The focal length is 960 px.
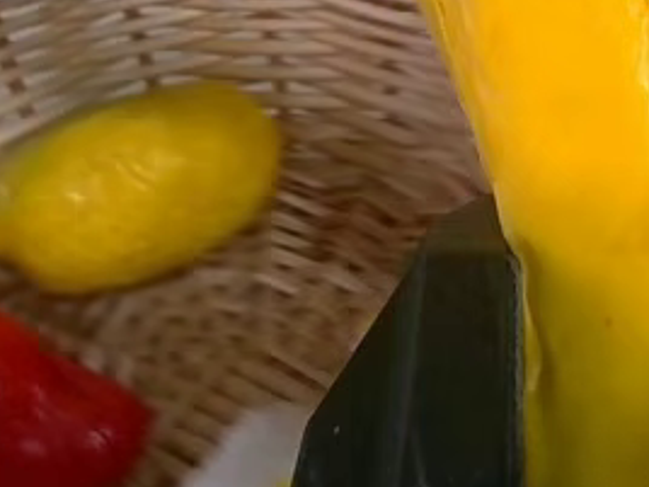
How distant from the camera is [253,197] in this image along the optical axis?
26.6 centimetres

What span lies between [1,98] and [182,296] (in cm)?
7.0

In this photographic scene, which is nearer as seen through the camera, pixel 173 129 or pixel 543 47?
pixel 543 47

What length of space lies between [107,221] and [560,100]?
0.631ft

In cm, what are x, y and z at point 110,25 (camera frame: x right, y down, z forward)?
(-5.6, -5.8, 26.4)

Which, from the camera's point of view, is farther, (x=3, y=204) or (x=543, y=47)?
(x=3, y=204)

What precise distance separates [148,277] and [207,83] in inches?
2.22

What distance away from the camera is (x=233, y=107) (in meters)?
0.26

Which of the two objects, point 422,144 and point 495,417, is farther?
point 422,144

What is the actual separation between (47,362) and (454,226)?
17.1cm

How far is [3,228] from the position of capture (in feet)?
0.84

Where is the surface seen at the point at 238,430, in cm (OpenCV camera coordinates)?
(-1.9, 4.4, 23.8)

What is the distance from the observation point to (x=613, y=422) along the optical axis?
70mm

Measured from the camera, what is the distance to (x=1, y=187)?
10.25 inches

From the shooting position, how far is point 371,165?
0.910ft

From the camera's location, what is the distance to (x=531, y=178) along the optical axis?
0.08 meters

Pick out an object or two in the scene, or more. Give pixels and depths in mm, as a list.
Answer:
- yellow lemon-like fruit (129, 182): 255 mm

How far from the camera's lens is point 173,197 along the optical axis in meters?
0.26
